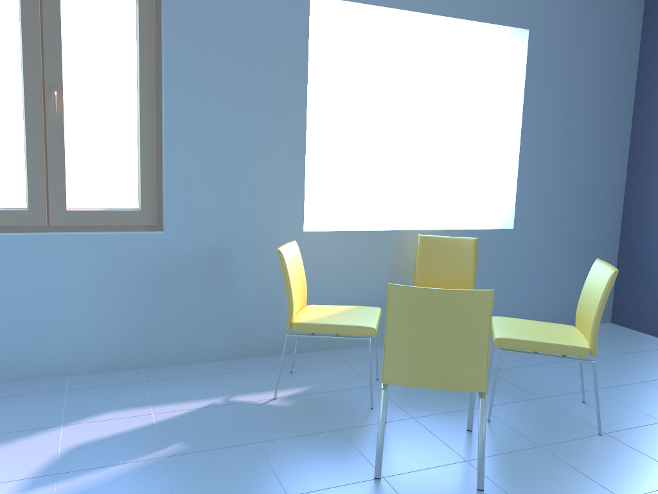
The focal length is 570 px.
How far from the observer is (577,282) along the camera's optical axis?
4.06 m

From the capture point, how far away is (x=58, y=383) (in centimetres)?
274

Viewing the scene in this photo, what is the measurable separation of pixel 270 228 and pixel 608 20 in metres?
2.71

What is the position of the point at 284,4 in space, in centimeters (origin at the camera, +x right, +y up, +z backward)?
(-23, 127, -299)

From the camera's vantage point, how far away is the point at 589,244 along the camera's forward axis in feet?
13.3

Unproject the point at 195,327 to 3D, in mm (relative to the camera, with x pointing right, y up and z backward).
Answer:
(-717, -428, -3050)

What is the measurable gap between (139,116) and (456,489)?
2.22 meters

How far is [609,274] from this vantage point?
2.35 m

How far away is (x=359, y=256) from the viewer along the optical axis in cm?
337

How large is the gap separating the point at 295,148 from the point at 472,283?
1266 mm

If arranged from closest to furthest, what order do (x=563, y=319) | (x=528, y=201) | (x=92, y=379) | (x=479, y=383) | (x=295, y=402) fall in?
(x=479, y=383) < (x=295, y=402) < (x=92, y=379) < (x=528, y=201) < (x=563, y=319)

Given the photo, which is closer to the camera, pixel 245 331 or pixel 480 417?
pixel 480 417

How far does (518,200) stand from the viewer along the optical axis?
3.76 meters

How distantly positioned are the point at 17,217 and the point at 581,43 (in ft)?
11.6

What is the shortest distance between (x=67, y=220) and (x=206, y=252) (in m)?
0.69

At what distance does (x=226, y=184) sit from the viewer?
9.86 feet

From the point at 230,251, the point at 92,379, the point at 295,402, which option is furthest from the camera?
the point at 230,251

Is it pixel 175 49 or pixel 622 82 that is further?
pixel 622 82

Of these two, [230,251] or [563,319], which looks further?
[563,319]

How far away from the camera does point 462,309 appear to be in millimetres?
1869

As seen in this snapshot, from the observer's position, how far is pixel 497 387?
2.89m

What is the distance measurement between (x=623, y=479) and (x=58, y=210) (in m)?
2.68

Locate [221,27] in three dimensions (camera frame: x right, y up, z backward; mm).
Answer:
(-545, 1108, -2886)
